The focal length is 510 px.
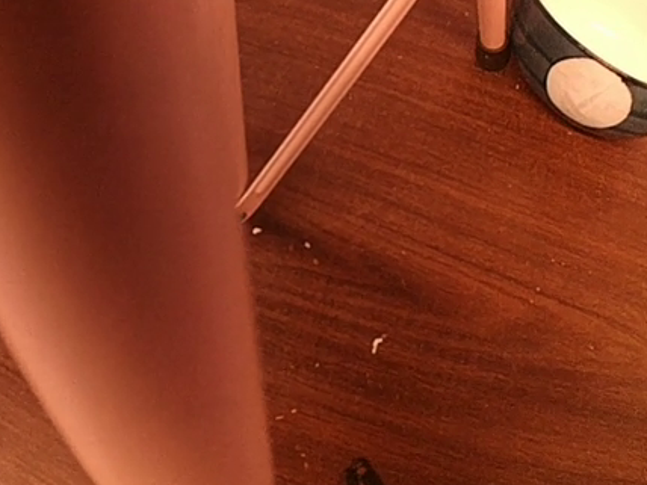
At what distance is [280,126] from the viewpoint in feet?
0.764

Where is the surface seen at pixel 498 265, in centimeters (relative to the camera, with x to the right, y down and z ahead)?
(7.5, 1.0, 21.3)

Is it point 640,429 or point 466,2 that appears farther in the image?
point 466,2

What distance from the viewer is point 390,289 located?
205 mm

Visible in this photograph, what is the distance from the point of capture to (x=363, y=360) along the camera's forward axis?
192 millimetres

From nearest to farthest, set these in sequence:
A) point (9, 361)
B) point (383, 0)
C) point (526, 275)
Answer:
point (9, 361) < point (526, 275) < point (383, 0)

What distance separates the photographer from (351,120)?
0.238 m

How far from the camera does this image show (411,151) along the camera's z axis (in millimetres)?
233

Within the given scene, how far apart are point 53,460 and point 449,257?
178mm

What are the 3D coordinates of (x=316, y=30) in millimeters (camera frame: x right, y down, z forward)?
(-2, -114, 261)

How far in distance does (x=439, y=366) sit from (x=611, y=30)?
0.211 meters

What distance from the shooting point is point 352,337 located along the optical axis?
19.5cm

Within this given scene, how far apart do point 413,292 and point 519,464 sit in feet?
0.271

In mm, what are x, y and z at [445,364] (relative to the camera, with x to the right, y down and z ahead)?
(48, 48, 194)

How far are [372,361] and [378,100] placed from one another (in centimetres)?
12.6

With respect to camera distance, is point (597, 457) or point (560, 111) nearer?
point (597, 457)

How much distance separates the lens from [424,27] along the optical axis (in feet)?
0.888

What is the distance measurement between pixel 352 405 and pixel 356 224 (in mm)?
75

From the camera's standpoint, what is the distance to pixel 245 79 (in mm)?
243

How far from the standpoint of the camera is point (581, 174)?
0.238m

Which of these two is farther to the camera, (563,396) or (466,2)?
(466,2)

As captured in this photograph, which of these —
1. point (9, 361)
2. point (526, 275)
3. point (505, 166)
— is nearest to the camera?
point (9, 361)

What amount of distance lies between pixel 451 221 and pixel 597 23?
0.153m
